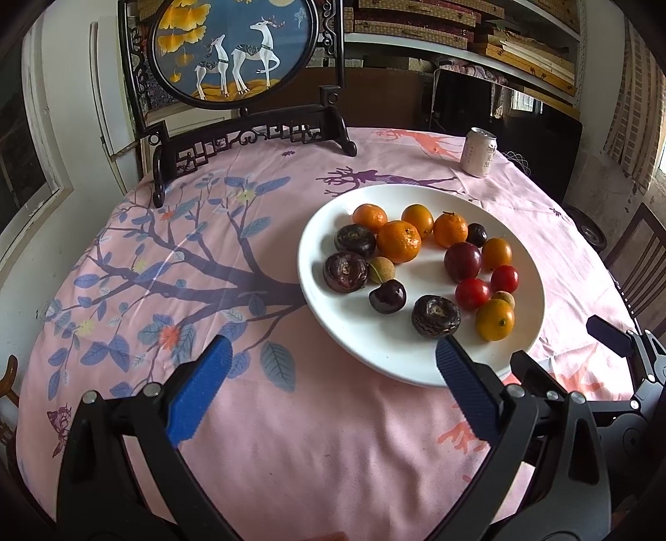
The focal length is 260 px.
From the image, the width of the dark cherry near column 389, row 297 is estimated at 0.030 m.
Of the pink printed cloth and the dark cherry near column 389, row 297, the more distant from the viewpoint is the dark cherry.
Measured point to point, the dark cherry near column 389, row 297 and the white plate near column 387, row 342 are 0.036 m apart.
